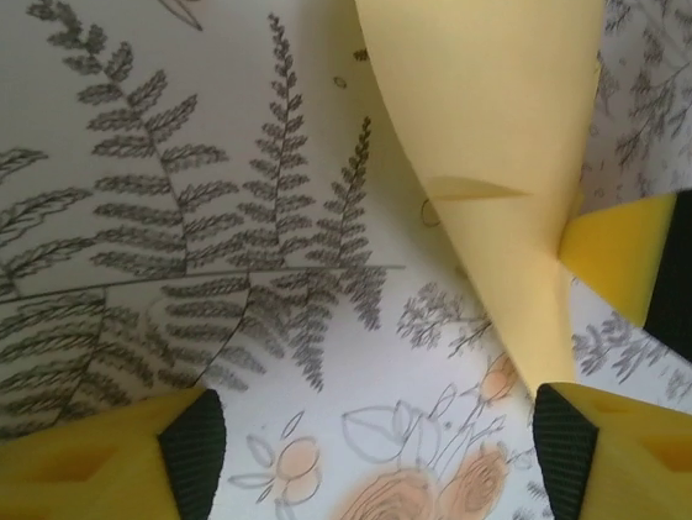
Is the yellow paper @ (482, 24) beyond where the jaws end up after a 10 centimeters advance along their pointing direction? Answer yes or no. No.
Gripper pointing at the yellow paper @ (482, 24) with under 4 centimeters of offset from its axis? Answer yes or no. No.
